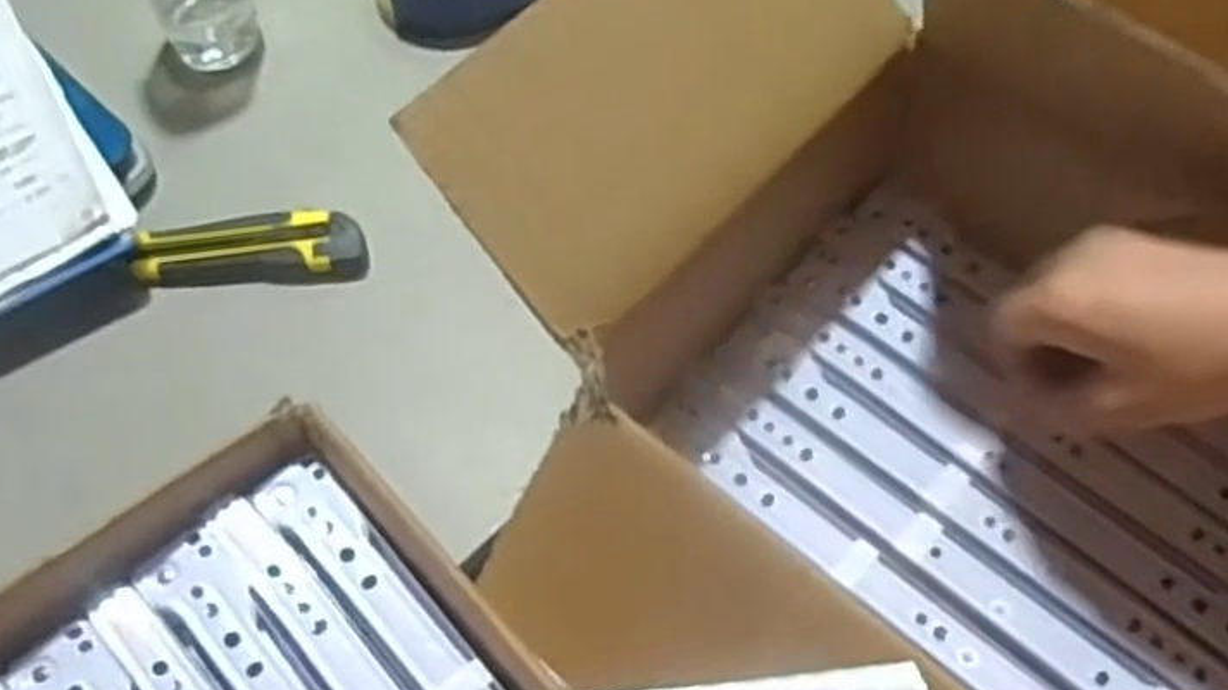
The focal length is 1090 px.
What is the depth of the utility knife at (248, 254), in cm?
66.0
